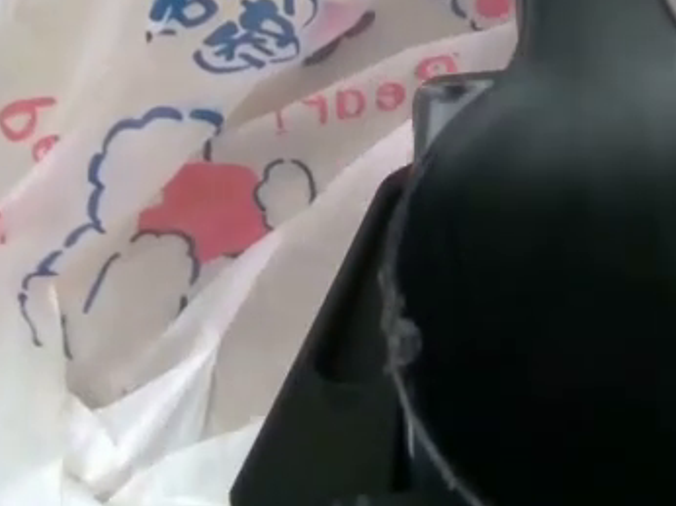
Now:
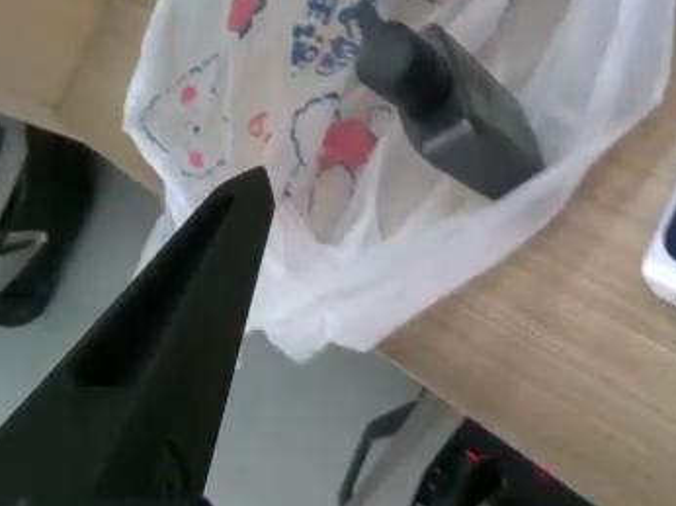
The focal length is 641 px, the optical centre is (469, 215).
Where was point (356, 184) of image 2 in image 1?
[197, 292]
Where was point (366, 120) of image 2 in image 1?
[259, 180]
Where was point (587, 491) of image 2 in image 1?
out of view
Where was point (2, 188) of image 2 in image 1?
out of view
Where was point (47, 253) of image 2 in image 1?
out of view
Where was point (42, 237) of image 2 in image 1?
out of view
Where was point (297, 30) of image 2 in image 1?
out of view
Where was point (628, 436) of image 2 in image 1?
out of view
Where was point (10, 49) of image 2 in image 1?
out of view
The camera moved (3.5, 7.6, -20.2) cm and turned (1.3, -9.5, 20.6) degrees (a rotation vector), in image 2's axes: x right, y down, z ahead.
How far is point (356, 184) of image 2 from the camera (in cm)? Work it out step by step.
Match in image 1: (197, 292)
Lens distortion: small
Without the rotation = (197, 292) rotated by (-1.3, 9.5, -20.6) degrees = (356, 371)
Shift in y = 371 - 184 = 187 px
Pixels from centre = 371 - 215 = 156 px
Depth = (focal length · move down - pixels from centre · move ahead) / shift = (641 · 7.6 - 156 · (-20.2)) / 187 = (4871.6 - (-3151.2)) / 187 = 8022.8 / 187 = 42.9 cm
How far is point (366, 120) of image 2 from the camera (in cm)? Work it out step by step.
Match in image 1: (259, 180)
Lens distortion: small
Without the rotation = (259, 180) rotated by (-1.3, 9.5, -20.6) degrees = (373, 250)
Shift in y = 250 - 120 = 130 px
Pixels from centre = 250 - 215 = 35 px
Depth = (focal length · move down - pixels from centre · move ahead) / shift = (641 · 7.6 - 35 · (-20.2)) / 130 = (4871.6 - (-707)) / 130 = 5578.6 / 130 = 42.9 cm
